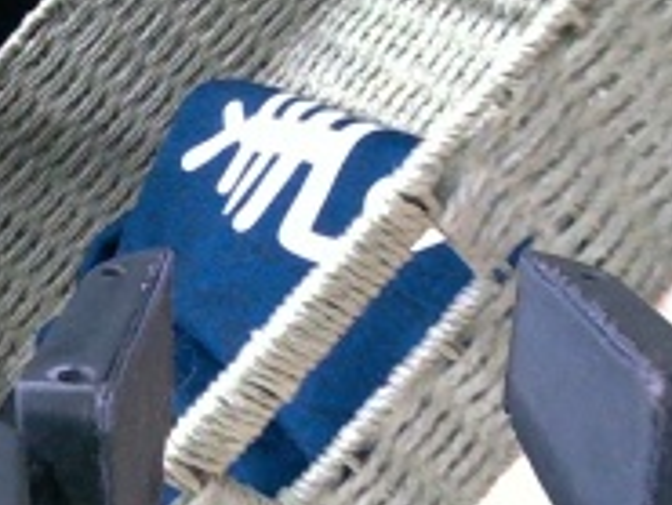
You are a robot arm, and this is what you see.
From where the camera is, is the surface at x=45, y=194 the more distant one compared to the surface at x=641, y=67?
Yes.

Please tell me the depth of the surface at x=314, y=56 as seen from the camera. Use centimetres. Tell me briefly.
Estimated at 42.8 cm.

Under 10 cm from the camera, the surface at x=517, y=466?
No.

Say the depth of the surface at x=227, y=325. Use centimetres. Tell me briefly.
Close to 28.2 cm.

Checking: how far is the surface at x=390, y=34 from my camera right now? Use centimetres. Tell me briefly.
It's 40.6 cm away.

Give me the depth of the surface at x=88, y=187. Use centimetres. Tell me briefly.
Roughly 41.0 cm from the viewpoint.

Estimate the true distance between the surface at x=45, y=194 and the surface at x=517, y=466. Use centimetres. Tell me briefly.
Roughly 26.9 cm.

